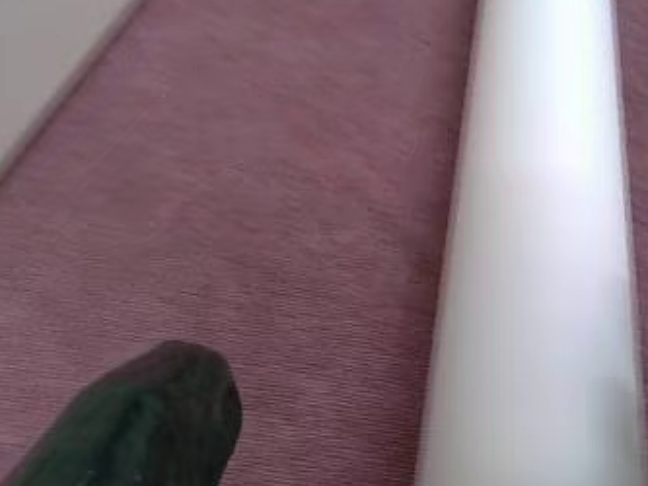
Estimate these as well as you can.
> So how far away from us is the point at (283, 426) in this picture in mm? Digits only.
138
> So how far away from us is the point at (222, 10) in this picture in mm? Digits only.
216
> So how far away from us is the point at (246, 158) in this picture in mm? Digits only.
180
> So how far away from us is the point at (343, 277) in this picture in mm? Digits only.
157
